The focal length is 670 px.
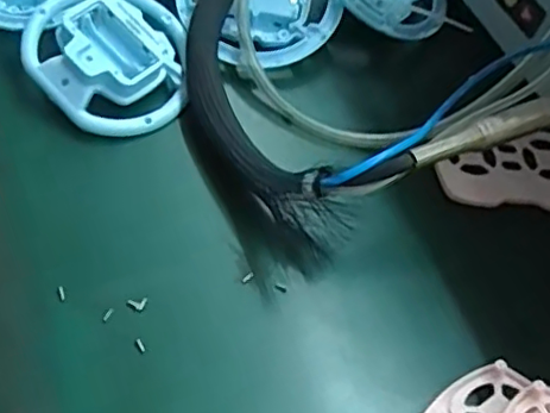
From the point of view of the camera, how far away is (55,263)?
33.2 cm

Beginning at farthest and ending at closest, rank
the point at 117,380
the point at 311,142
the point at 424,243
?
the point at 311,142 → the point at 424,243 → the point at 117,380

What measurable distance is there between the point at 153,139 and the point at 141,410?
0.164m

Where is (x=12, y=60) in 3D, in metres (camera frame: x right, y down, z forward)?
(-0.163, -0.091, 0.401)

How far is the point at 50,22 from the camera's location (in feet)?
1.315

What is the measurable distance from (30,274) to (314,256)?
0.485 feet

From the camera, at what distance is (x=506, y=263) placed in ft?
1.221

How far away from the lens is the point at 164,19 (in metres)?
0.426

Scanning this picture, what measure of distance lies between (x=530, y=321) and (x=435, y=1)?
0.242 metres

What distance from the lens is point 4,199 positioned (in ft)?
1.164

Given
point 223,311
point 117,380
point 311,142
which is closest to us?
point 117,380

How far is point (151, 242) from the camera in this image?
13.82 inches

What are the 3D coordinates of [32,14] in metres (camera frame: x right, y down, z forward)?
(-0.150, -0.119, 0.403)

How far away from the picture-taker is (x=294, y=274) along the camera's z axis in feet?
1.166

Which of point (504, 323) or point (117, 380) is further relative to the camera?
point (504, 323)

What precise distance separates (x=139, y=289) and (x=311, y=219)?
96 millimetres

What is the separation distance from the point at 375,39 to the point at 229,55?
4.04 inches

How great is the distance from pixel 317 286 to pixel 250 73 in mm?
153

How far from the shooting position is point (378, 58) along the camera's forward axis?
0.474 meters

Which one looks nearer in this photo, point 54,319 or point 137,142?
point 54,319

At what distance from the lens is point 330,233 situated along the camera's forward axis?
0.359 meters

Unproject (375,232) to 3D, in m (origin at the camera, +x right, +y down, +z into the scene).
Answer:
(0.052, 0.014, 0.368)

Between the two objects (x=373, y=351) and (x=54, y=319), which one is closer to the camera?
(x=54, y=319)
